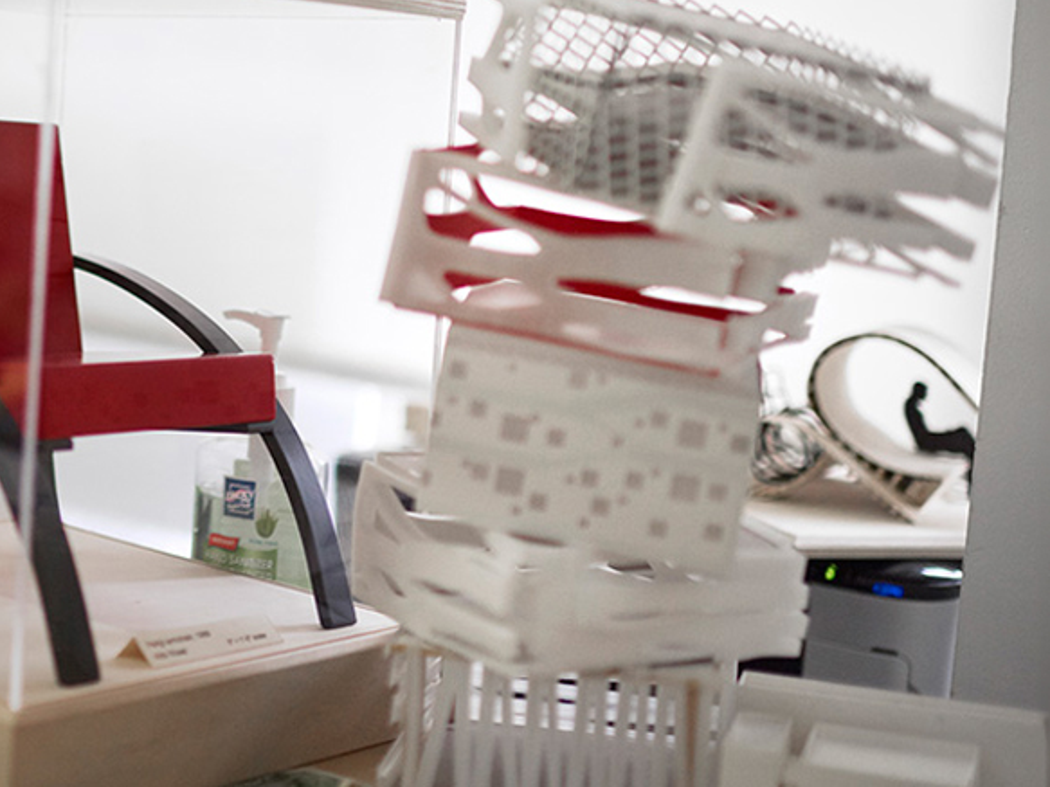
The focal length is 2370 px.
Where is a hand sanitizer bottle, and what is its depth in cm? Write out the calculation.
Pixel: (249, 492)
Opposite edges: (245, 573), (253, 312)
Apparent size = sqrt((253 - 245)^2 + (573 - 312)^2) = 261 px
Actual size ≈ 14.2 cm
Depth = focal length * actual size / apparent size = 2370 * 14.2 / 261 = 128.9 cm
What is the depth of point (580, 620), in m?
1.010
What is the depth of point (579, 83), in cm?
99.4
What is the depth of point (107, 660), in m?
1.095
